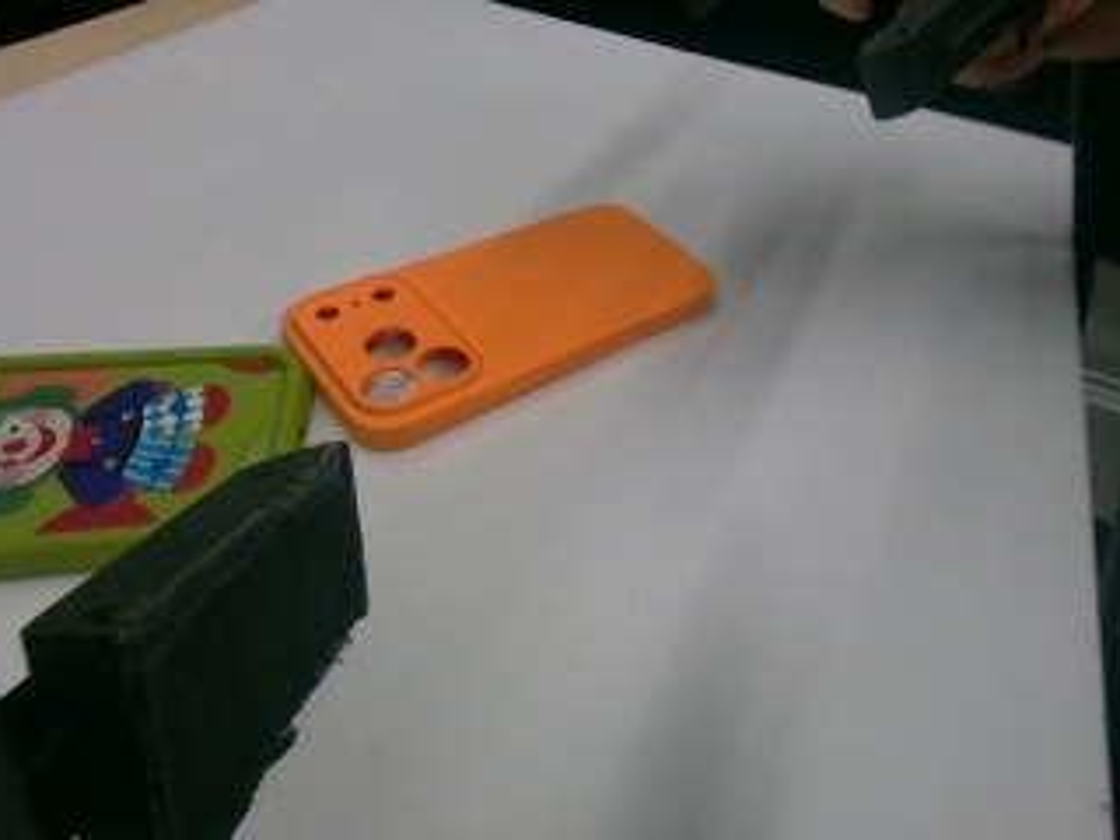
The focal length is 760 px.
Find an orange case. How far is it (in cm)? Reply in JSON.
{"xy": [425, 341], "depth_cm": 25.7}
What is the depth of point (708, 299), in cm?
30.5
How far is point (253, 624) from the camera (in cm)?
6.7
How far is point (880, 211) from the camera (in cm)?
38.1
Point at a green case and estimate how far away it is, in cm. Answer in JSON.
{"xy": [78, 442], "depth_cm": 21.4}
